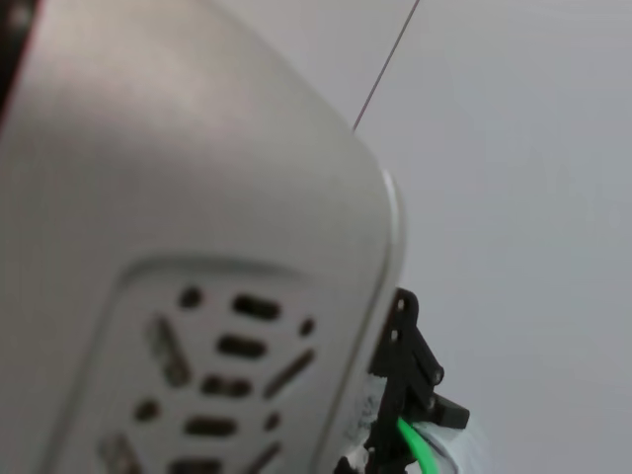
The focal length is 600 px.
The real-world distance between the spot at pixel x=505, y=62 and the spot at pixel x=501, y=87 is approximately 2.0 centimeters.
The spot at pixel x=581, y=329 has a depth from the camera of 42.2 centimeters.
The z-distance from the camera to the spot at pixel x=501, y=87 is 46.8 centimeters.
